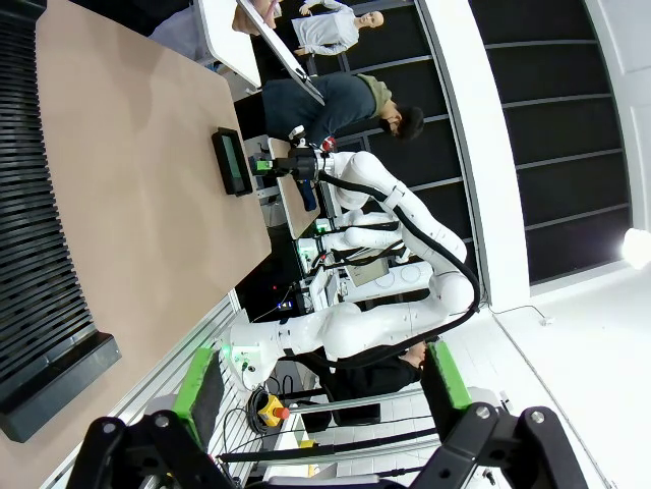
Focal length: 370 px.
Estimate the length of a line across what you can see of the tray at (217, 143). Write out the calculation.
Physical span ≈ 19.1 cm
Edge pixels: (222, 127), (241, 195)
Span in the image = √((241 - 222)² + (195 - 127)²) = 71 px
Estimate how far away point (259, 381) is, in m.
1.074
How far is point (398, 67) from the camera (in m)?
4.297
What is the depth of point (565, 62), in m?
3.884
